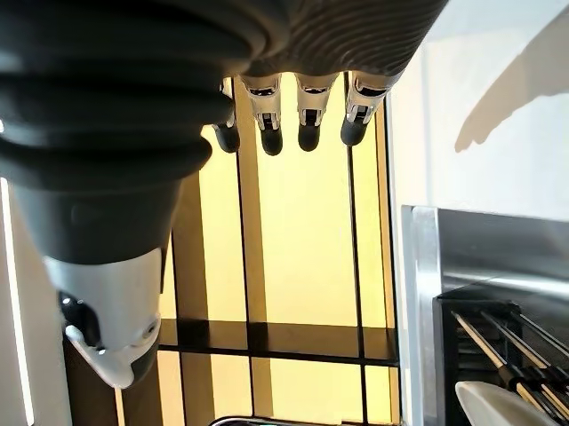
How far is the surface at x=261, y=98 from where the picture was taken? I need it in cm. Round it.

Approximately 14 cm

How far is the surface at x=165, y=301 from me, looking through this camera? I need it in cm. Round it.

Approximately 80 cm

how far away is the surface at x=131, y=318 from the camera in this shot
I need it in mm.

Approximately 72 mm

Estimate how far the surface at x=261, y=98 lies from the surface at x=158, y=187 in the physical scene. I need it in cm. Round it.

Approximately 10 cm

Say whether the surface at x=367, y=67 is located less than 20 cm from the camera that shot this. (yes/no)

Yes

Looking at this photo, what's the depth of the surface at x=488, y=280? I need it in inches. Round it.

Approximately 15 in

